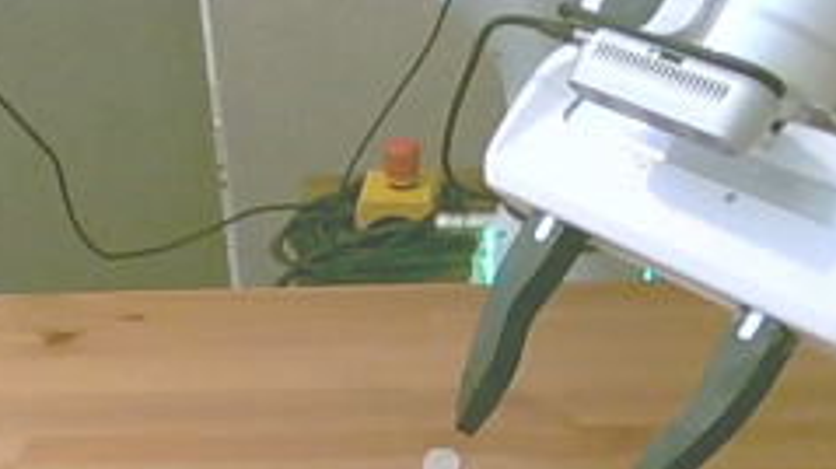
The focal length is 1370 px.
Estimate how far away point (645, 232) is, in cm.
56.4
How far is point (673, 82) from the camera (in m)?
0.575
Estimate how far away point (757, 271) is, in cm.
53.2
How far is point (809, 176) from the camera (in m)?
0.533
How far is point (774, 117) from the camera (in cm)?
54.3
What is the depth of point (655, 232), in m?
0.561
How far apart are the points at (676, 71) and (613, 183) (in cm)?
5.4
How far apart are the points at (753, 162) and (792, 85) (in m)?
0.034
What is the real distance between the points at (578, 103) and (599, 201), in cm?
5.2
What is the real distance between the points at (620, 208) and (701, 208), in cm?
3.5
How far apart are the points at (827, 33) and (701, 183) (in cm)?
7.4
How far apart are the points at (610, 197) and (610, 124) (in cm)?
3.6
